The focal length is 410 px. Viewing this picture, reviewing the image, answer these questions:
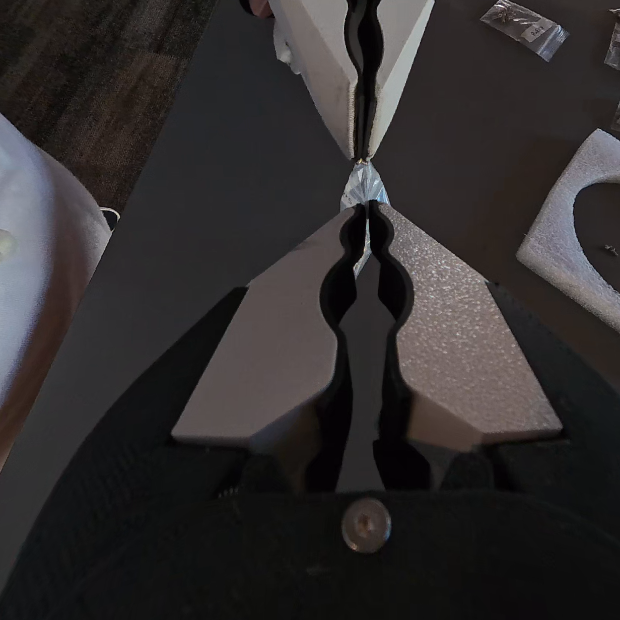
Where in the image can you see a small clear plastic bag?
(363, 190)

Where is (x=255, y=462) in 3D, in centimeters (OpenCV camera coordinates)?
(-0.7, 2.1, 6.7)

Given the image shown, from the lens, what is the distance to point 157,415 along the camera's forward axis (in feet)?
0.249

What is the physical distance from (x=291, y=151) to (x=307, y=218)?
4.4 cm

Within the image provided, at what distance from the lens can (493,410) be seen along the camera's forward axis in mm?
68

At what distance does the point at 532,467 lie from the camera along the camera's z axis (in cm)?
6.0

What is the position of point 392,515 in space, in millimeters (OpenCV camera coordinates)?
(11, 25, 55)

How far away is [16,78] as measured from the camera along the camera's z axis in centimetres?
146.6

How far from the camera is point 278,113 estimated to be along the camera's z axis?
233 millimetres

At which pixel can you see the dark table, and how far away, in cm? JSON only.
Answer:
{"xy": [214, 178], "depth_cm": 22.1}

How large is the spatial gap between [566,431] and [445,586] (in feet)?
0.103

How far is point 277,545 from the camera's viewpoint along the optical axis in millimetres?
55

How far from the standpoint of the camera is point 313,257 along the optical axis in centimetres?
10.5

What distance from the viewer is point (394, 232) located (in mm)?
111
